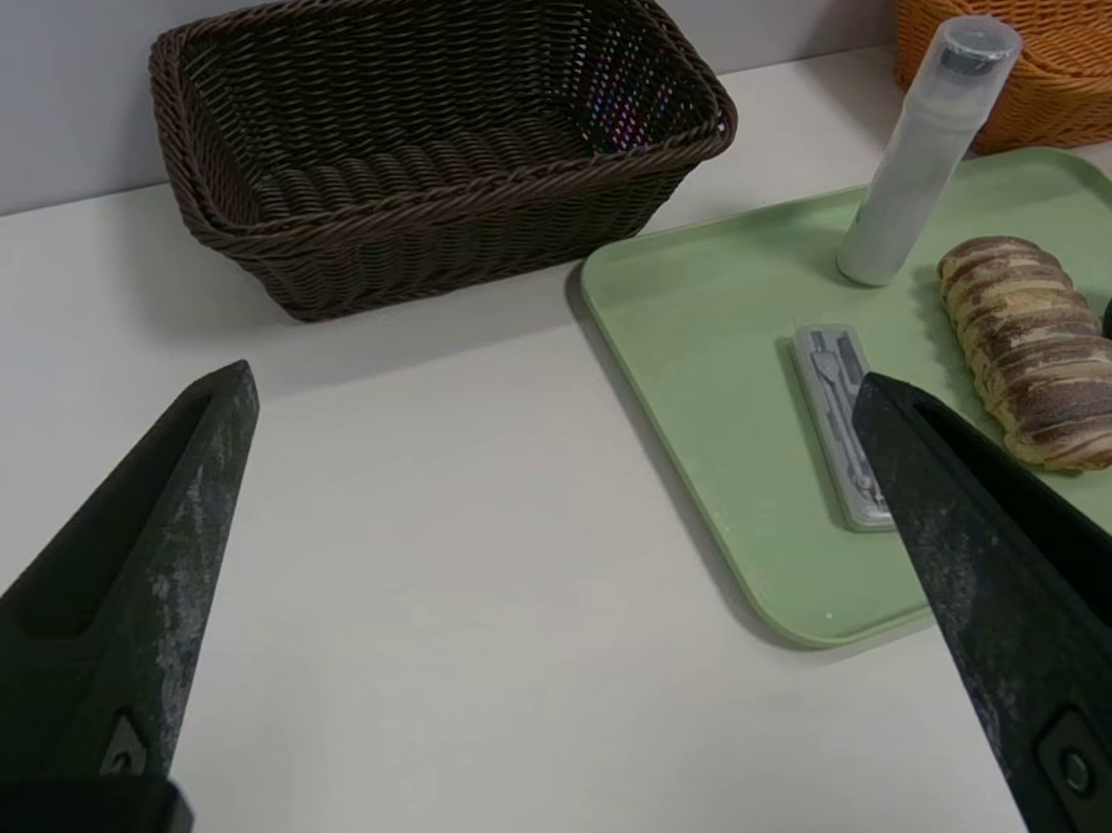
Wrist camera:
[request] If the robot picked up the bread roll, would it need to carry it left or right to reach the tray at [706, 292]?
1. right 2. left
[reply] 2. left
[request] Is the bread roll narrow enough for a 4 centimeters grip?
1. No 2. Yes
[reply] 1. No
